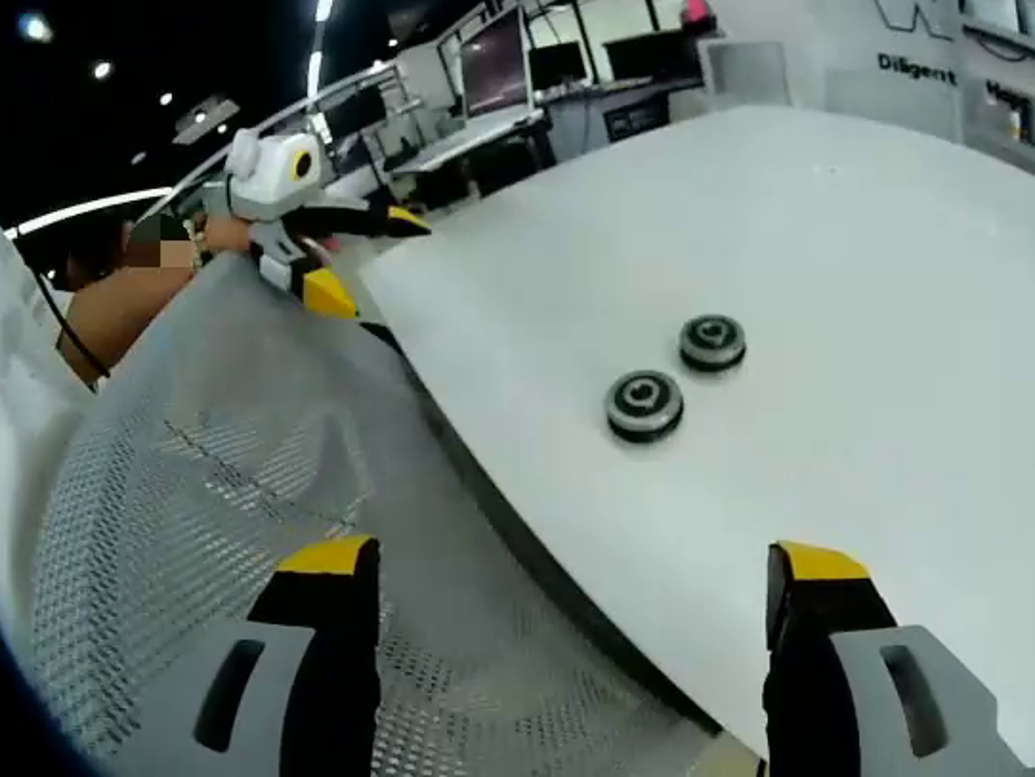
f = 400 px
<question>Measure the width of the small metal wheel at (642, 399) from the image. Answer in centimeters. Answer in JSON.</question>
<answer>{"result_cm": 4.2}</answer>
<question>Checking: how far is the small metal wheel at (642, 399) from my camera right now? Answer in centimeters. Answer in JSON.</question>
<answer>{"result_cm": 21.9}</answer>
